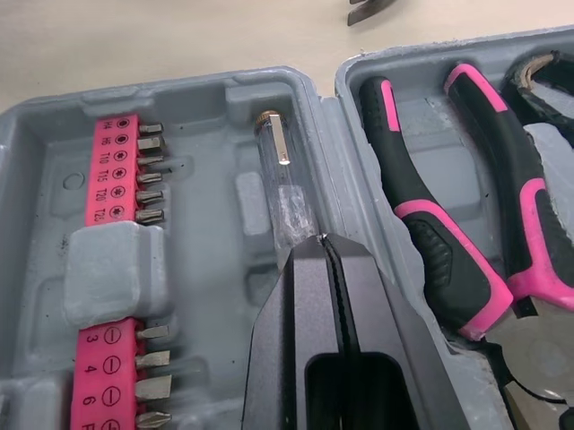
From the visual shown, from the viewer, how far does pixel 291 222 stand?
0.396 ft

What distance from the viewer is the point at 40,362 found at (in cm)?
10.5

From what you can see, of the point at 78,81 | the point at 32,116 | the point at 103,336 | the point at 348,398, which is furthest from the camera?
the point at 78,81

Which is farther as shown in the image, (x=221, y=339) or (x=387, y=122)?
(x=387, y=122)

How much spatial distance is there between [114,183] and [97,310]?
0.144 feet

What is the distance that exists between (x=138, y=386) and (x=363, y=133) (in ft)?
0.358

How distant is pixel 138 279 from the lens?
0.103 meters

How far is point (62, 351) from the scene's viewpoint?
10.7 centimetres

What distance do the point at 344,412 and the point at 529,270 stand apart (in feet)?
0.247

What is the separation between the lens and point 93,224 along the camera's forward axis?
11.3 centimetres

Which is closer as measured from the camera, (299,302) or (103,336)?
(299,302)

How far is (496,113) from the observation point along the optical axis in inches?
5.12

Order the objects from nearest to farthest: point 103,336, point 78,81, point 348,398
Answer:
point 348,398, point 103,336, point 78,81

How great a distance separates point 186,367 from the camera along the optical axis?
103mm

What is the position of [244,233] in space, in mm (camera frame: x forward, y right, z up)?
(121, -16, -7)

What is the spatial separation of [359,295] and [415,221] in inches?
2.18

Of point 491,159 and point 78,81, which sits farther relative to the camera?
point 78,81

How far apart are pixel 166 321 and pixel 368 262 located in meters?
0.066

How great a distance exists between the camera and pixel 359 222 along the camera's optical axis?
0.112 metres

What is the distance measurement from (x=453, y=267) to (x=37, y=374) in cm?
12.8

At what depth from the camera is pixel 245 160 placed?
0.137 meters

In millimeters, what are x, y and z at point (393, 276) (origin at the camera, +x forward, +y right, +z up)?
(104, 31, -18)

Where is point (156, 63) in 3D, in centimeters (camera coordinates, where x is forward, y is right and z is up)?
(17.7, -6.7, 7.6)
